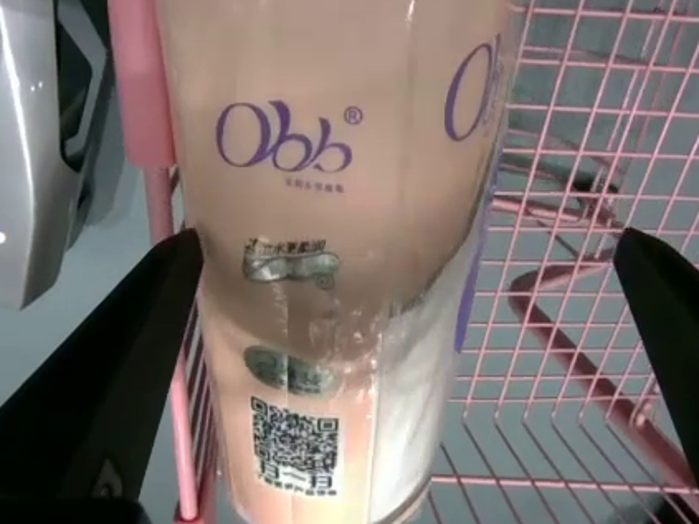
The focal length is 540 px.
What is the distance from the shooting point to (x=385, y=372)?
0.147m

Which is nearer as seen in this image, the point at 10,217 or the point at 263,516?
the point at 263,516

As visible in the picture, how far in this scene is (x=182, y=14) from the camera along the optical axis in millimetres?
109

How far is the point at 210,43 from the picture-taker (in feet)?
0.350

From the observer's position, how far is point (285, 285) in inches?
5.11

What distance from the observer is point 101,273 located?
2.955ft

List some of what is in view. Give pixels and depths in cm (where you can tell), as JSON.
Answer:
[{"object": "pink wire cart", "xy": [665, 169]}, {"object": "roll pack", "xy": [332, 217], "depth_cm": 11.9}]

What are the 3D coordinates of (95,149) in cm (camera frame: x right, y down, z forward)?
(-36.5, -16.1, 78.0)

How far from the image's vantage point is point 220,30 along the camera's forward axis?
10.4 centimetres

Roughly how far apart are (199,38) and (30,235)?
2.258ft

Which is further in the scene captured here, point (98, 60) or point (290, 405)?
point (98, 60)

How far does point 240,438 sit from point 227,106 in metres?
0.107

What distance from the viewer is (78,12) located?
611 millimetres

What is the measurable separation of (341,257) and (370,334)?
2.5 cm

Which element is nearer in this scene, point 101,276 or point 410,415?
point 410,415

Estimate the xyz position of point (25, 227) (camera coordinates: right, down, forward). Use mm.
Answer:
(-405, -43, 679)

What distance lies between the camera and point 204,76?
0.111m

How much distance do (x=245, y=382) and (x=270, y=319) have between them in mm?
28
